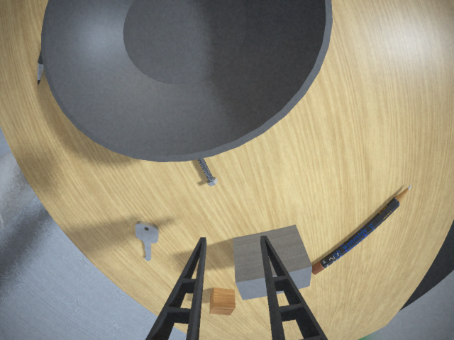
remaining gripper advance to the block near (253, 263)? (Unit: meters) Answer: about 0.015 m
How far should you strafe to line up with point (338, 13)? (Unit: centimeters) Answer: 6.5 cm right
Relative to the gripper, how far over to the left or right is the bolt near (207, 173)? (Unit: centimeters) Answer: 1.6 cm left
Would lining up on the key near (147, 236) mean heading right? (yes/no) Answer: no
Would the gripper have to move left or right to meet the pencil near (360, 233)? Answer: right
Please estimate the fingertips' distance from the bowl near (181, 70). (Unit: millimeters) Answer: about 94 mm
